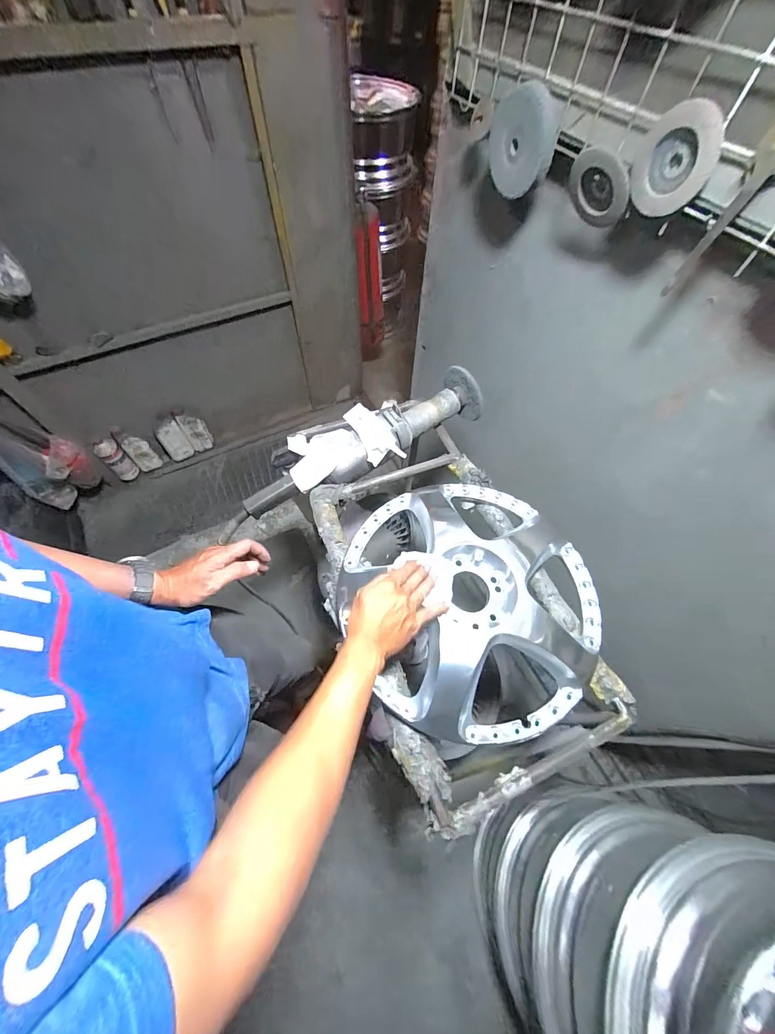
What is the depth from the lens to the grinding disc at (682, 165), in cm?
43.6
